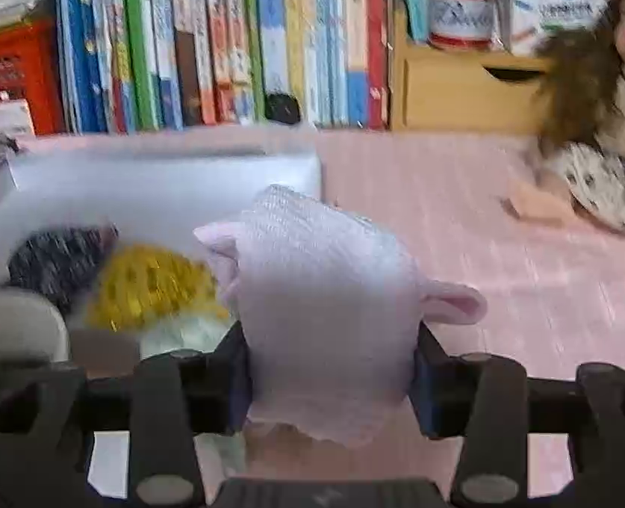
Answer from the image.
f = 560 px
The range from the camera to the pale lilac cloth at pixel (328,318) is 0.119 m.
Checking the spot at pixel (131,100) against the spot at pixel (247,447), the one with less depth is the spot at pixel (247,447).
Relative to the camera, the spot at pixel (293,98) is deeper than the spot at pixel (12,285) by 0.282 m.
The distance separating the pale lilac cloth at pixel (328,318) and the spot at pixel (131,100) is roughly 0.541 m.
